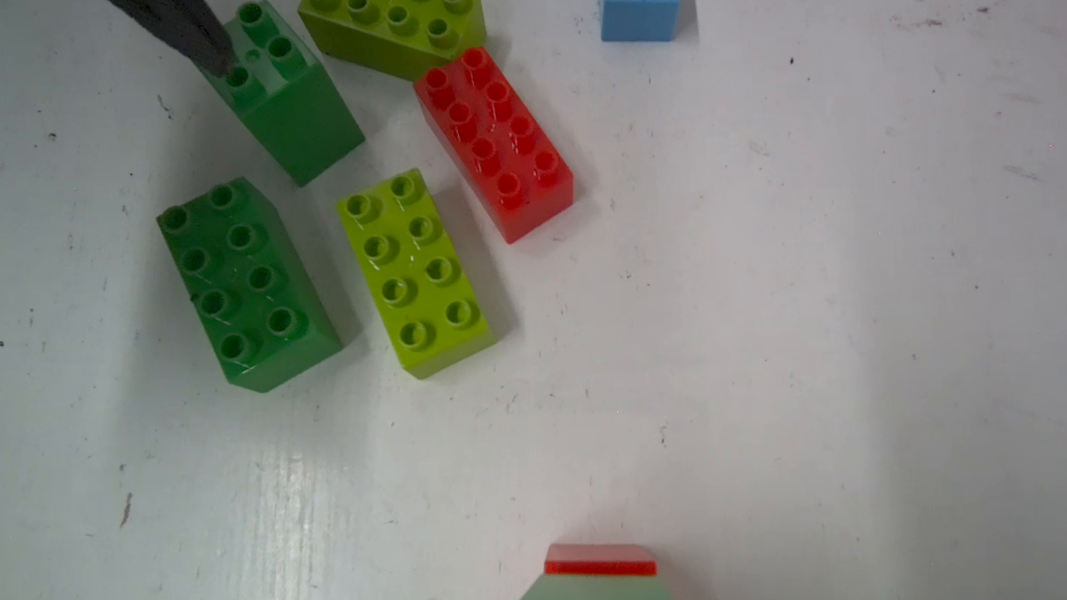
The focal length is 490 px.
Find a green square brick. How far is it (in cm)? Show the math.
Position in the image: (285, 89)
Edge pixels: (241, 122), (318, 59)
Apparent size = √((318 - 241)² + (122 - 59)²) = 99 px
Real size ≈ 3.2 cm
Distance = focal length · real size / apparent size = 490 · 3.2 / 99 = 15.8 cm
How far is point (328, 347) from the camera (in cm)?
17.7
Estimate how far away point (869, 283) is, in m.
0.204
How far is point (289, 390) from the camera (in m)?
0.180
